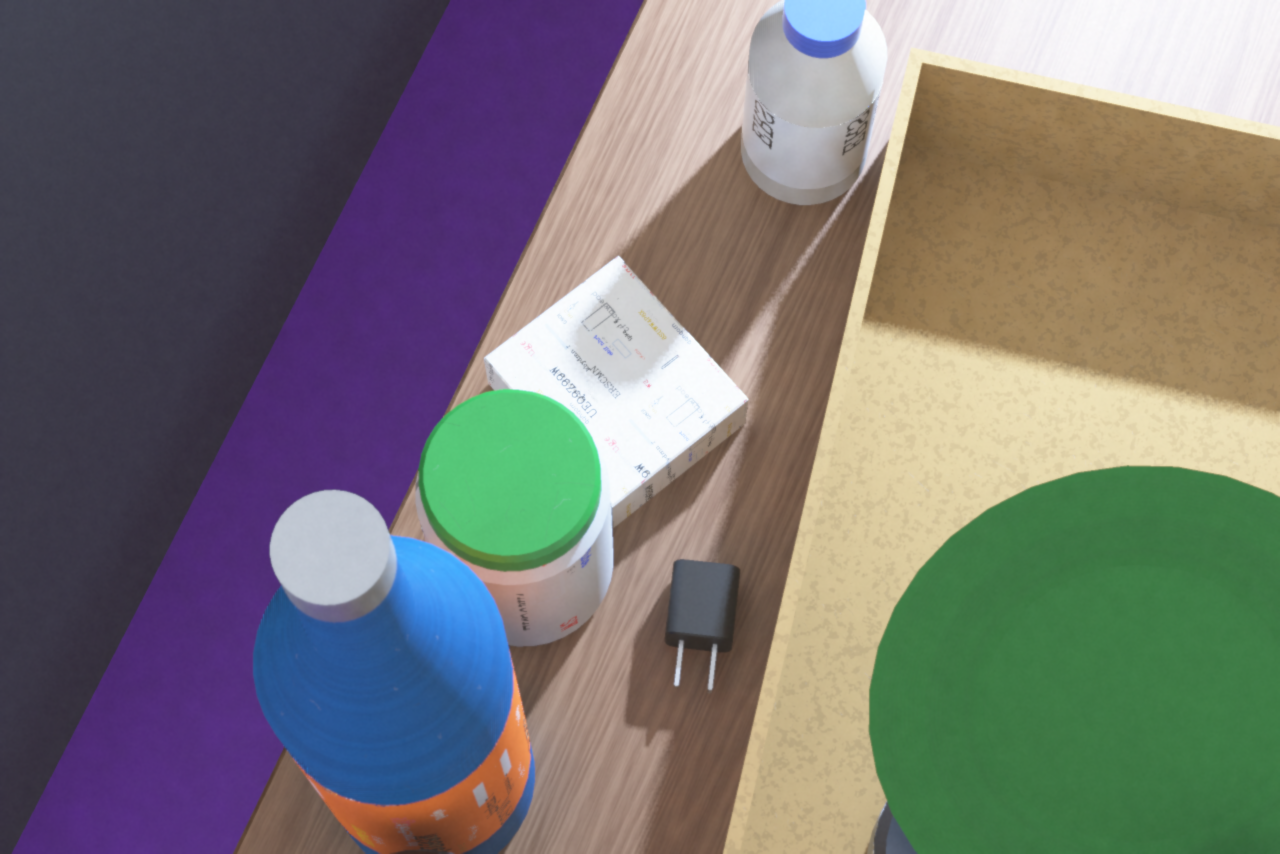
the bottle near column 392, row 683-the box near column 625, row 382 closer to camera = the bottle
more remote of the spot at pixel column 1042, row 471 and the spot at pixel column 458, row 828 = the spot at pixel column 1042, row 471
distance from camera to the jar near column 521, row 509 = 76.8 cm
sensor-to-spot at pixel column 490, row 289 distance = 174.5 cm
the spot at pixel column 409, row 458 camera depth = 169.9 cm
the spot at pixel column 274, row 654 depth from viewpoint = 65.3 cm
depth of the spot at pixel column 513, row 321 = 91.3 cm
